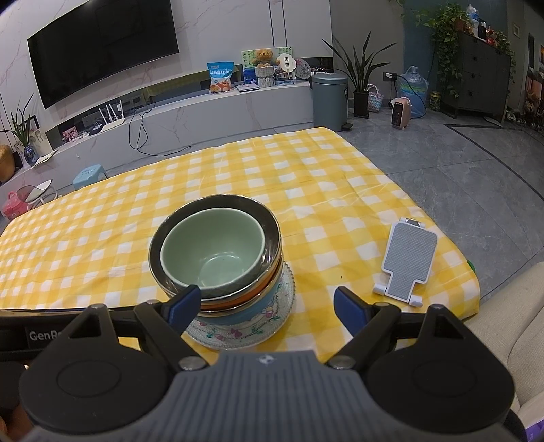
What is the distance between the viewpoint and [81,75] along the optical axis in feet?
4.120

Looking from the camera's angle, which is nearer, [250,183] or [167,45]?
[250,183]

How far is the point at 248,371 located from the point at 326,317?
247mm

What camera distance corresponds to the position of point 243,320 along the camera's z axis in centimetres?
22.9

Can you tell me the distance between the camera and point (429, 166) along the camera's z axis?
1.255m

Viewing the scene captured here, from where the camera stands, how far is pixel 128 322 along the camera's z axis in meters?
0.080

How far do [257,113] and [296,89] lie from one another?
33.3 centimetres

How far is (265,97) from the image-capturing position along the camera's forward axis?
1625 millimetres

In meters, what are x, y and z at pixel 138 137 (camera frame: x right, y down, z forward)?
(-0.924, -0.653, 1.580)

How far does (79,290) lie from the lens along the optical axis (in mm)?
336

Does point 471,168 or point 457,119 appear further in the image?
point 457,119

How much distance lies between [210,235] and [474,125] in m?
2.874

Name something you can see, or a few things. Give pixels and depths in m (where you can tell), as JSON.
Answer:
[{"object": "grey tiled floor", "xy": [476, 169], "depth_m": 1.207}, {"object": "green bowl", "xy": [211, 251], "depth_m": 0.266}, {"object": "plate", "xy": [285, 306], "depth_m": 0.272}, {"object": "cream sofa cushion", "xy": [510, 322]}]

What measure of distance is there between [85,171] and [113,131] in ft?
1.175

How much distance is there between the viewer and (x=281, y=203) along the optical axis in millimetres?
445

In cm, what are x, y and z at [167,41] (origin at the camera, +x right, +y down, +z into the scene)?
(-69.6, -130.3, 131.4)

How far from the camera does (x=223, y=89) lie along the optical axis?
1.667 meters

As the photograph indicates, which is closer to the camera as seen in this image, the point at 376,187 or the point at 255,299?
the point at 255,299
